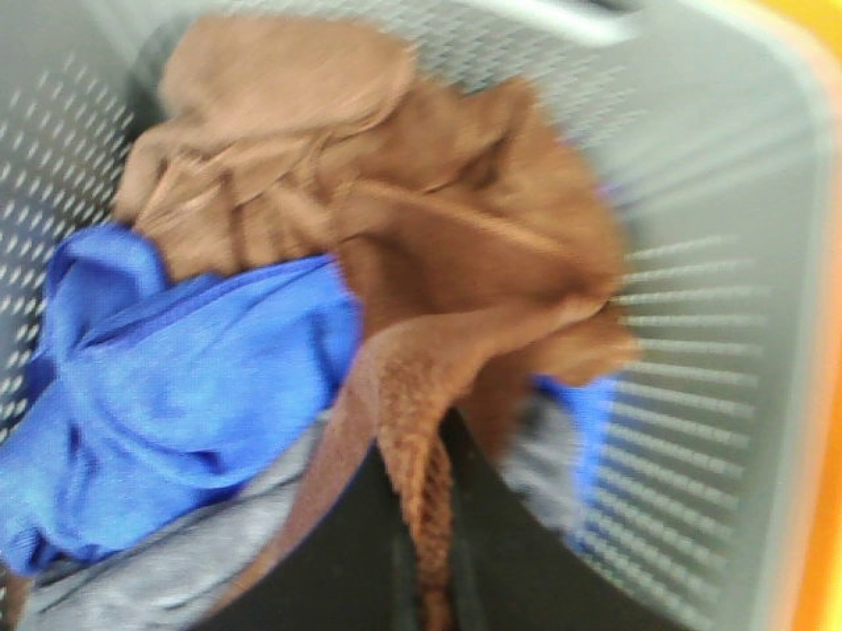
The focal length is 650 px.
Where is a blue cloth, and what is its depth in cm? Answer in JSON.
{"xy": [173, 381], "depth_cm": 25.4}
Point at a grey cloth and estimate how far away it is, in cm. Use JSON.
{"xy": [173, 572], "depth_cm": 24.4}
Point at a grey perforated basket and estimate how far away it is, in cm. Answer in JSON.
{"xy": [711, 330], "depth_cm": 23.9}
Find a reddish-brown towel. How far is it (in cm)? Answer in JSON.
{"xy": [396, 251], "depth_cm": 27.2}
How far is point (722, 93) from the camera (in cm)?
22.6
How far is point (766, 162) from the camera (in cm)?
22.1
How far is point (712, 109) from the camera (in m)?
0.23
